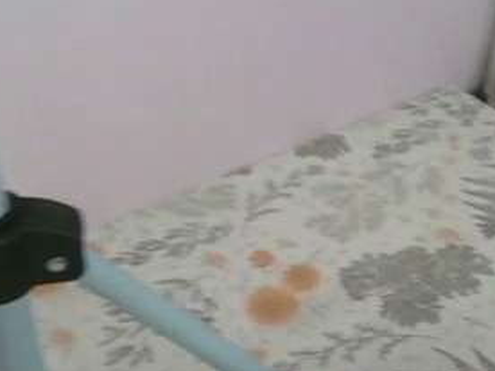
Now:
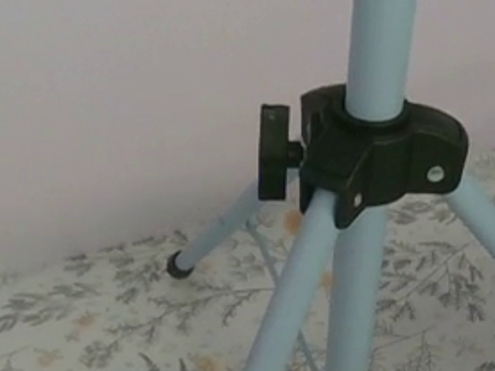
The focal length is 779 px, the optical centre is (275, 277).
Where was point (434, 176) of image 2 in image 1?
[57, 266]
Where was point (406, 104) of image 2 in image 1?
[14, 201]
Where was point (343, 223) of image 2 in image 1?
out of view
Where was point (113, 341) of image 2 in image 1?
out of view
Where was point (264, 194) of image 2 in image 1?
out of view
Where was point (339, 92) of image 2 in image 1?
out of view
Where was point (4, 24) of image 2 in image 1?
out of view
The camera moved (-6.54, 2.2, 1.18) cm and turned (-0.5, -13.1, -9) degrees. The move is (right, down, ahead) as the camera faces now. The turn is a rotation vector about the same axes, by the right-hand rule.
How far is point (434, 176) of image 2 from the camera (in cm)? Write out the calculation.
Match in image 1: (57, 266)
Lens distortion: small
With the camera's turn undone = (57, 266) rotated by (0.5, 13.1, 9) degrees = (245, 241)
Parallax in x = 245 - 434 = -189 px
Pixels from centre = 245 - 275 = -30 px
Depth = (focal length × move right - pixels from centre × move ahead) / parallax = (779 × (-6.54) - (-30) × 1.18) / (-189) = (-5094.66 - (-35.4)) / (-189) = -5059.26 / (-189) = 26.8 cm
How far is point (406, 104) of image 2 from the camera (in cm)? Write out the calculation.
Match in image 1: (14, 201)
Lens distortion: small
With the camera's turn undone = (14, 201) rotated by (0.5, 13.1, 9) degrees = (215, 173)
Parallax in x = 215 - 406 = -191 px
Pixels from centre = 215 - 275 = -60 px
Depth = (focal length × move right - pixels from centre × move ahead) / parallax = (779 × (-6.54) - (-60) × 1.18) / (-191) = (-5094.66 - (-70.8)) / (-191) = -5023.86 / (-191) = 26.3 cm
